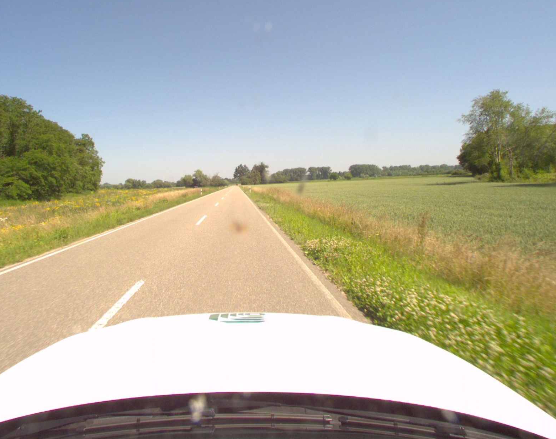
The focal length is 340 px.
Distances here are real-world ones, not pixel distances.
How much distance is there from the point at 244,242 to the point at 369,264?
4.08 metres

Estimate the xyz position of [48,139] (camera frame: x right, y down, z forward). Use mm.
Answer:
(-37335, -12581, 50193)

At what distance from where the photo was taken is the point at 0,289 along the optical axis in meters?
4.85

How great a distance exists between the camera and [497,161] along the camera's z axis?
228 feet

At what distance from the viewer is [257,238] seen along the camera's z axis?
32.4ft

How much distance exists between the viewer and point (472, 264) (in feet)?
19.8

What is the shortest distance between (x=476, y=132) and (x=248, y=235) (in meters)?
70.5

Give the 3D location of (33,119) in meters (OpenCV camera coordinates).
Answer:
(-46.70, -18.58, 58.13)

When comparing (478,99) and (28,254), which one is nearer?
(28,254)

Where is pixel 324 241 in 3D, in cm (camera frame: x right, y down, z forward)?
(93, 45, 793)

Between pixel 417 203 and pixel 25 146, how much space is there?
6807 cm

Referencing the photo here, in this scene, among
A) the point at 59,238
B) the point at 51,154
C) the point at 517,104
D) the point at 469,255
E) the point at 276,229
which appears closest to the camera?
the point at 469,255

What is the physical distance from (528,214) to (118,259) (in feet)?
61.2

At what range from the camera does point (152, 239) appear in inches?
375

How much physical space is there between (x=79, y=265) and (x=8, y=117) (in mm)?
61069

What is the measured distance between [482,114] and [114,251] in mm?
73915

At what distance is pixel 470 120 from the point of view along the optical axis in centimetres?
6888

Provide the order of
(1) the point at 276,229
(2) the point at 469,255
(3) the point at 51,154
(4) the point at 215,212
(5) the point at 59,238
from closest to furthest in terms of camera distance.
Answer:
(2) the point at 469,255, (5) the point at 59,238, (1) the point at 276,229, (4) the point at 215,212, (3) the point at 51,154

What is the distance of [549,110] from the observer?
73290mm

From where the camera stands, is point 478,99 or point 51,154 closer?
point 51,154

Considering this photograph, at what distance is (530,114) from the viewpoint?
75584 millimetres

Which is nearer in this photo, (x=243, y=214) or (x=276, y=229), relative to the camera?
(x=276, y=229)

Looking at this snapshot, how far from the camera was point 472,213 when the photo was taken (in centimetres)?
1833
